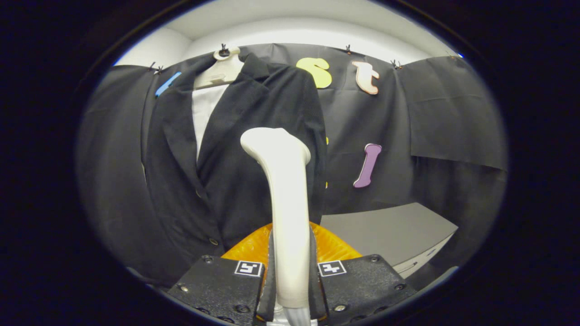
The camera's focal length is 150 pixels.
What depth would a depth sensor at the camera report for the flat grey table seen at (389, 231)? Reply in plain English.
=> The image puts the flat grey table seen at (389, 231) at a depth of 33.0 cm.
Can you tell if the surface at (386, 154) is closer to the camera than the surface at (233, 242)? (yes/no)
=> no
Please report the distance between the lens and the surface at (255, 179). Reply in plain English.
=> The surface at (255, 179) appears at a camera distance of 23.6 cm.
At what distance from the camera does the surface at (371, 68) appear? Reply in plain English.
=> Seen from the camera, the surface at (371, 68) lies at a depth of 63.2 cm.
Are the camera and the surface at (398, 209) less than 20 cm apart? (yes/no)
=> no
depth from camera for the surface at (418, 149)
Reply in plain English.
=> The surface at (418, 149) appears at a camera distance of 62.6 cm.
